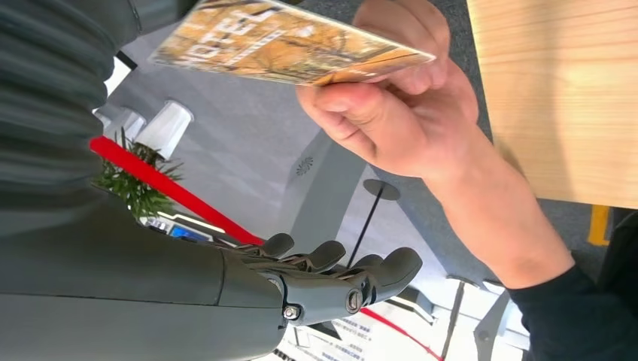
[request] Along the viewing direction, how far away is pixel column 541, row 44 in centimetres?
[reply] Pixel column 541, row 44 sits about 24.0cm away.
[request] Along the viewing direction, how far away is pixel column 545, row 63 in centimetres?
[reply] Pixel column 545, row 63 sits about 25.0cm away.
[request] Along the viewing direction, how far away is pixel column 176, row 110 in centimetres?
[reply] Pixel column 176, row 110 sits about 265.3cm away.
[request] Along the viewing direction, how far away is pixel column 326, row 210 in centimetres?
[reply] Pixel column 326, row 210 sits about 120.3cm away.
[request] Along the viewing direction, how far away is pixel column 503, row 116 in centimetres?
[reply] Pixel column 503, row 116 sits about 31.3cm away.
[request] Along the viewing direction, how far away is pixel column 467, row 40 in centimetres?
[reply] Pixel column 467, row 40 sits about 107.5cm away.
[request] From the camera's point of view, is pixel column 135, row 198 more than 100cm away? Return a boolean.
[reply] True
[request] What is the distance between pixel column 545, row 63 and pixel column 467, row 40, measured point to point in centimetres?
[reply] roughly 96.6cm
